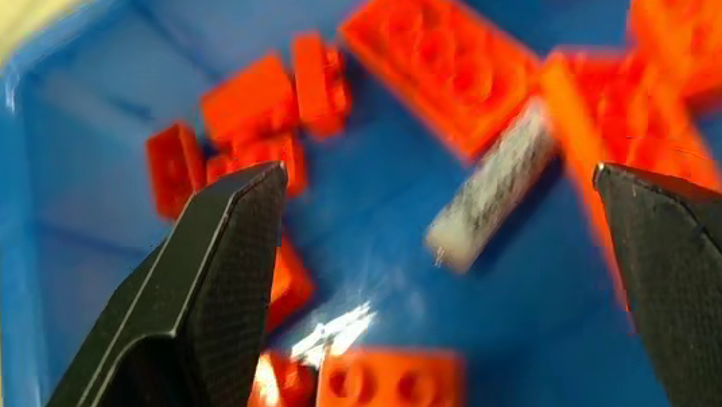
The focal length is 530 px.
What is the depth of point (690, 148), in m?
0.12
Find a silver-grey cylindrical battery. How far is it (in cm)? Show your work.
Pixel: (521, 152)
Endpoints: (438, 260), (547, 120)
Span in the image = √((547 − 438)² + (260 − 120)²) = 177 px
Actual span ≈ 4.8 cm
Depth = focal length × actual span ÷ span in the image = 530 × 4.8 ÷ 177 = 14.4 cm
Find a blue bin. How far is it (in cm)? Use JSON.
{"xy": [554, 341], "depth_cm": 13.1}
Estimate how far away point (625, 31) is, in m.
0.16
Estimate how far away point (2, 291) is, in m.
0.12
